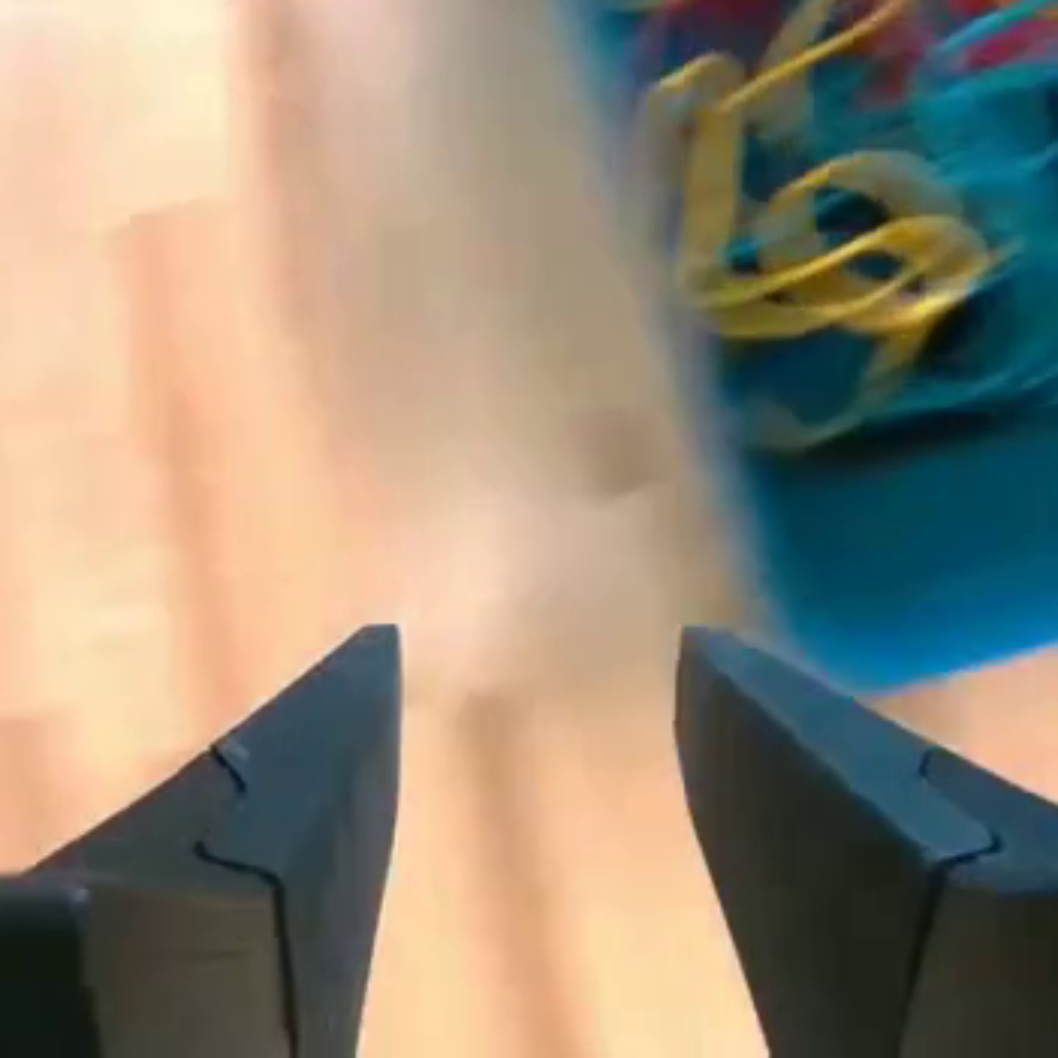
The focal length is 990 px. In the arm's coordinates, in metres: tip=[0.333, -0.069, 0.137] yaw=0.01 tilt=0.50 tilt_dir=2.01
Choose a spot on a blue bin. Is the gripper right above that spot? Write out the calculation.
Blue bin: pixel (960, 556)
Spot straight below the gripper: (632, 635)
Error right in the picture ≈ 0.079 m
Error up in the picture ≈ 0.019 m
Picture right, in the arm's axes = (cos(yaw), sin(yaw)) = (cos(0.01), sin(0.01)) = (1.000, 0.010)
Picture up, in the arm's axes = (-sin(yaw), cos(yaw)) = (-0.010, 1.000)
Move = error right · picture right + error up · picture up = 0.079 · (1.000, 0.010) + 0.019 · (-0.010, 1.000) = (0.079, 0.020) m
Target = tip + move = (0.333, -0.069) + (0.079, 0.020) = (0.412, -0.049) m
Distance to move = √(0.079² + 0.020²) = 0.081 m
Lined up (within 0.02 m)? 0.081 ≥ 0.02, so no
